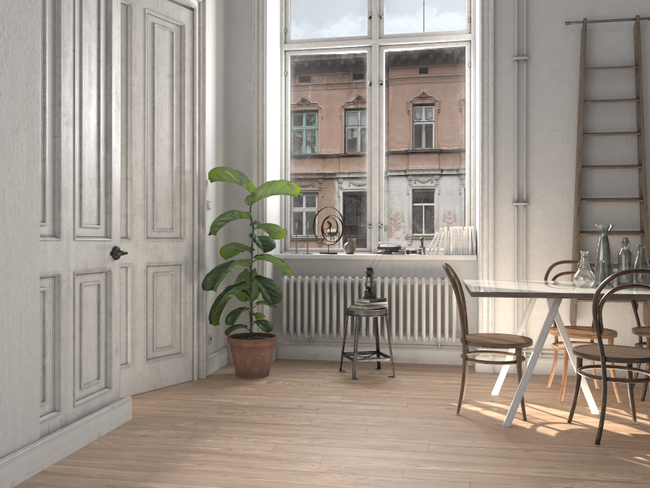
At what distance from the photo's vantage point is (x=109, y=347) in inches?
140

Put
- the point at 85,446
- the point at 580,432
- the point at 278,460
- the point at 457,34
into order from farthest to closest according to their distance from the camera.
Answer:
the point at 457,34 → the point at 580,432 → the point at 85,446 → the point at 278,460

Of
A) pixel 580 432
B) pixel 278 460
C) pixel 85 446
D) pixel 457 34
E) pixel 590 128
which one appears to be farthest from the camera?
pixel 457 34

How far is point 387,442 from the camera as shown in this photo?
3.27 metres

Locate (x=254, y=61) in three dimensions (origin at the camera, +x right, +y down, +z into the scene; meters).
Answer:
(-0.60, -1.57, 5.34)

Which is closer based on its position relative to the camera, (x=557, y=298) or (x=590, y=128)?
(x=557, y=298)

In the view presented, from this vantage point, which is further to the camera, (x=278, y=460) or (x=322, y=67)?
(x=322, y=67)

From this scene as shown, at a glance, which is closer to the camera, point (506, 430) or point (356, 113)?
point (506, 430)

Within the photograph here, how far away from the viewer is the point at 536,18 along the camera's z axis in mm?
4960

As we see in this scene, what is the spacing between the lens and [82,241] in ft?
10.7

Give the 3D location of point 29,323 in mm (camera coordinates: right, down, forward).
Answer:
(-1337, 358, 2815)

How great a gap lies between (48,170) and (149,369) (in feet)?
6.05

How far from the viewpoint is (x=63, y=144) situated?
3.10m

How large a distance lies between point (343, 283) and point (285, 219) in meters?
0.92

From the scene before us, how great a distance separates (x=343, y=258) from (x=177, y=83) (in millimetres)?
1998

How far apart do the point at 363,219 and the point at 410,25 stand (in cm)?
181

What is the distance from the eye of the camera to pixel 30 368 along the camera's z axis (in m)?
2.83

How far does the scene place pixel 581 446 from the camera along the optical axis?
3.20m

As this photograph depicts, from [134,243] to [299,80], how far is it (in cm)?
243

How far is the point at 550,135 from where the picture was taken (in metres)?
4.94

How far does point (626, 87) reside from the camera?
4842 mm

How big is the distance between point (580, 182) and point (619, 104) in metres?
0.69

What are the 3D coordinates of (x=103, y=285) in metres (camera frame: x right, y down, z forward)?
(-1.25, 0.23, 3.52)
